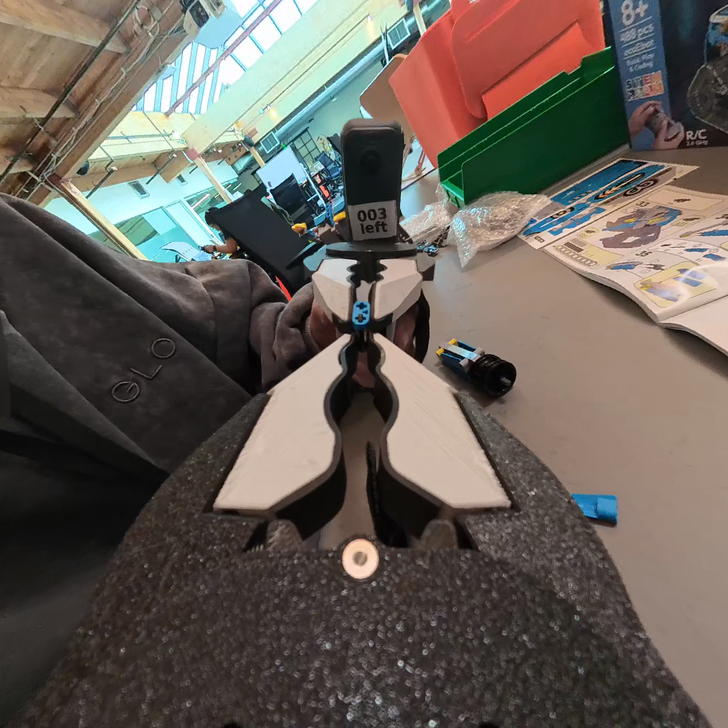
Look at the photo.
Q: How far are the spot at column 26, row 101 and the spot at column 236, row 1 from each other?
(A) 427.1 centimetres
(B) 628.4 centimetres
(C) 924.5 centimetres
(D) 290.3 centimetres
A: D
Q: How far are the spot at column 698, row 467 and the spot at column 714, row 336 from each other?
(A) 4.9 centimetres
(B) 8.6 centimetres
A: B
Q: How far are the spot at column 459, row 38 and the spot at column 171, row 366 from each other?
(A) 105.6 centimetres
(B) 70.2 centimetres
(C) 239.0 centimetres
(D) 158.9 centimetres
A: B
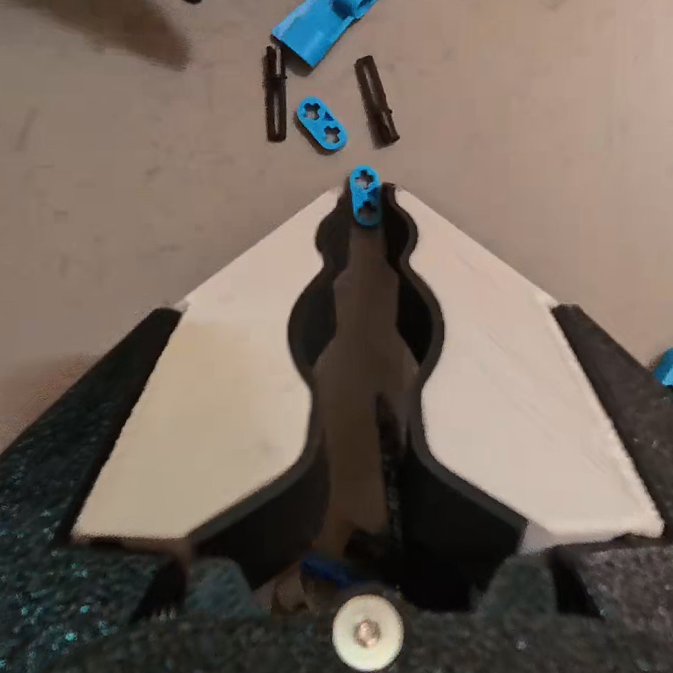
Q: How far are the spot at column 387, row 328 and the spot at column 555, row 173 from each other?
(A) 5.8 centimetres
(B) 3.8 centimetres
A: A
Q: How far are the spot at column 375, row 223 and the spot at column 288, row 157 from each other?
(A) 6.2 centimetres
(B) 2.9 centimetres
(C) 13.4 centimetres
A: B
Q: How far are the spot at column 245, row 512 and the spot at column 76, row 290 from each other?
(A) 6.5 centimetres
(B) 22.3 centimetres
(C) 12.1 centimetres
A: C
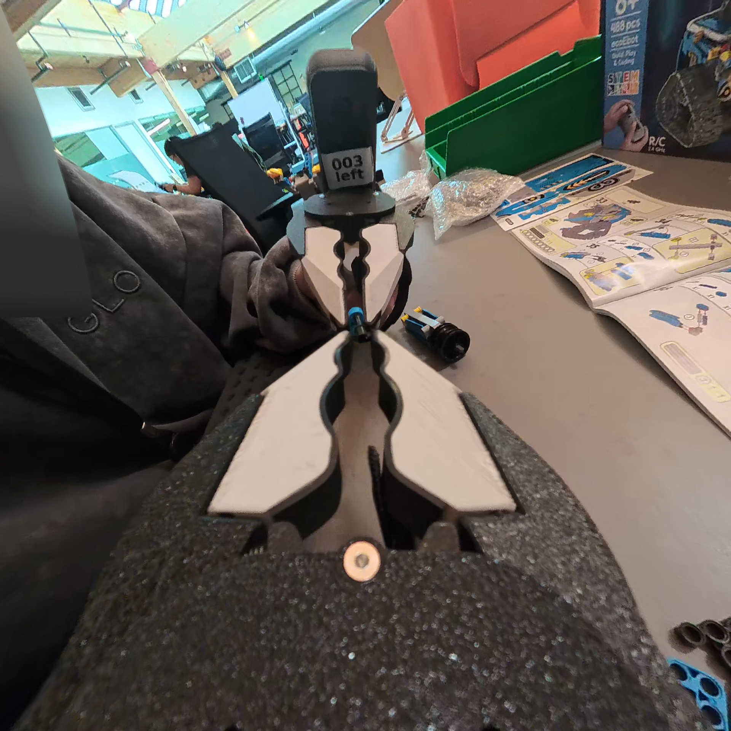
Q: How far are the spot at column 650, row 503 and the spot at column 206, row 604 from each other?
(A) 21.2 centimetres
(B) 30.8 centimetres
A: A
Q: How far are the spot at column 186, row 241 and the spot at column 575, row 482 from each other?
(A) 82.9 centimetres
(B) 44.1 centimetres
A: B
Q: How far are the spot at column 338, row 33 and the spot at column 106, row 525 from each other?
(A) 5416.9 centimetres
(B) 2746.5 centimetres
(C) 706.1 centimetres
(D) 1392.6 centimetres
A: C
